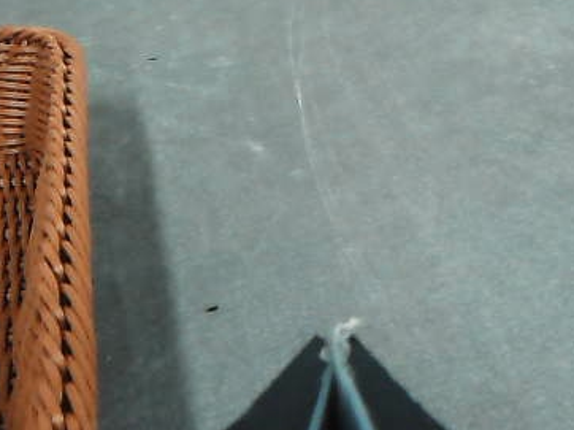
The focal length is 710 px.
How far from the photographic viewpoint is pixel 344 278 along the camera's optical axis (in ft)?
1.013

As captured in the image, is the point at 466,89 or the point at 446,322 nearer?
the point at 446,322

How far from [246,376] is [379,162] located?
154 mm

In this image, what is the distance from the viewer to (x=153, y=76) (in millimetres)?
465

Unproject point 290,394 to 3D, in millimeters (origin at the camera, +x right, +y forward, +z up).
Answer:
(1, 103, -26)

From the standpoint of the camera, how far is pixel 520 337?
0.278 metres

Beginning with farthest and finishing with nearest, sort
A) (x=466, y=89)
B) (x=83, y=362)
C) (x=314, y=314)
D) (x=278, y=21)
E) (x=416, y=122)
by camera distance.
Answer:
(x=278, y=21), (x=466, y=89), (x=416, y=122), (x=314, y=314), (x=83, y=362)

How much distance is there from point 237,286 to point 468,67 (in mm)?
242

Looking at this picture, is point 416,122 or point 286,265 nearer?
point 286,265

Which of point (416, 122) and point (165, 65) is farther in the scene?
point (165, 65)

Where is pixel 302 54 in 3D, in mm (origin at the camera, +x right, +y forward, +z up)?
(10, 485, 109)

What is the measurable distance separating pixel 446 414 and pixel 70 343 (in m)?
0.131

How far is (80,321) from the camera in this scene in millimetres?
208

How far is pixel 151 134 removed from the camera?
411mm

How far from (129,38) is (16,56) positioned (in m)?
0.157

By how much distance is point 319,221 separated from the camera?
0.341m

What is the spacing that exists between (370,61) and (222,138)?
0.423ft

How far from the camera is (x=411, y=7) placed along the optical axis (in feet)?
1.773

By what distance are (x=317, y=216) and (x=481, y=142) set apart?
0.362 ft

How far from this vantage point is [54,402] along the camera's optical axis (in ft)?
0.596

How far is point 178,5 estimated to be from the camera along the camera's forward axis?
22.00 inches

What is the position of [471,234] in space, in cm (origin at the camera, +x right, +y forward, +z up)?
(8.6, 32.8, -0.9)

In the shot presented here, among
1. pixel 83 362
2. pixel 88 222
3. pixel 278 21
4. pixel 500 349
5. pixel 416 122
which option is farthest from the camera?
pixel 278 21
